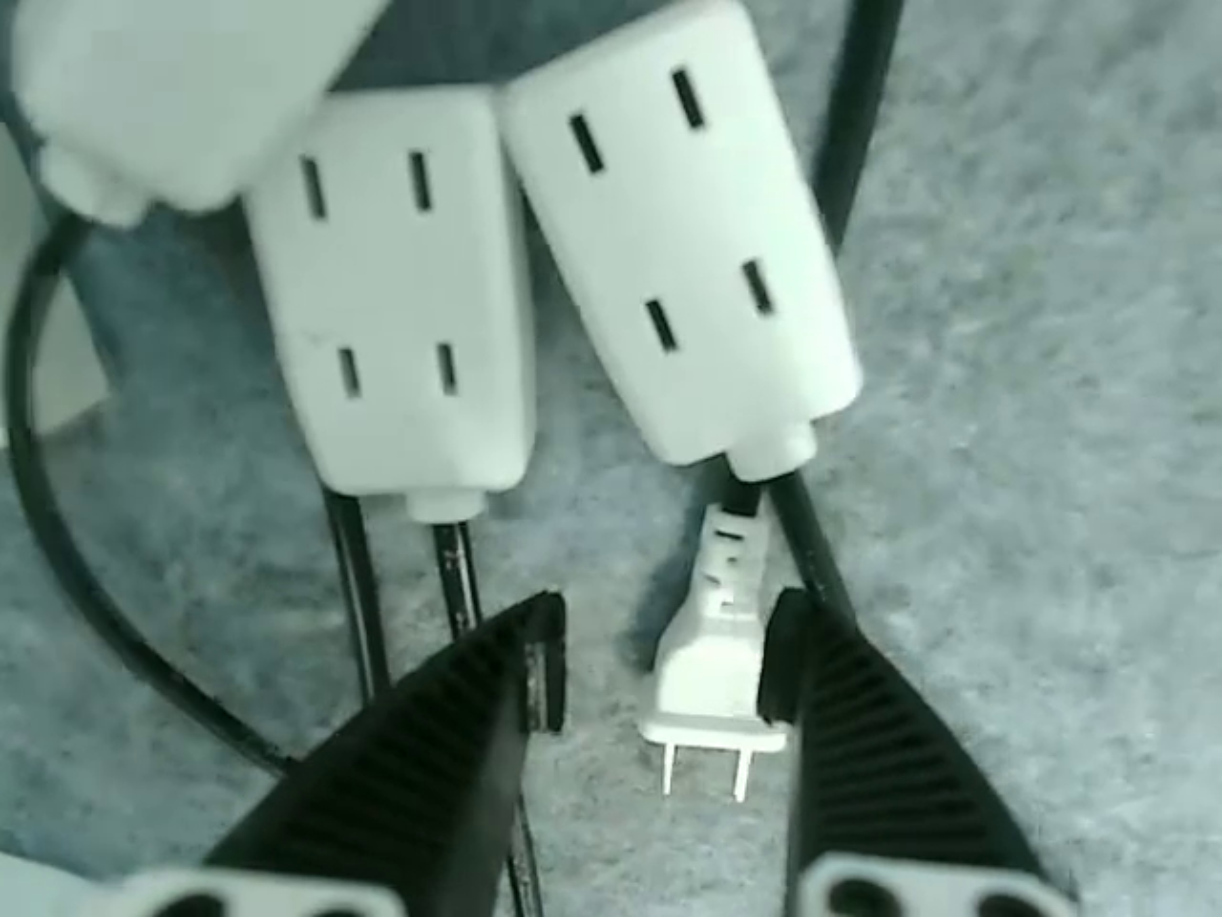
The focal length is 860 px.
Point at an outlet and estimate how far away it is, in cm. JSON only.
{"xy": [678, 230], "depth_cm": 9.6}
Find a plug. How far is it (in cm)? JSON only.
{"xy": [716, 669], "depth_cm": 13.4}
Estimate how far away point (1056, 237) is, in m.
0.12
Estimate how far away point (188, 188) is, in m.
0.09
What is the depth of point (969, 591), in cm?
13.8
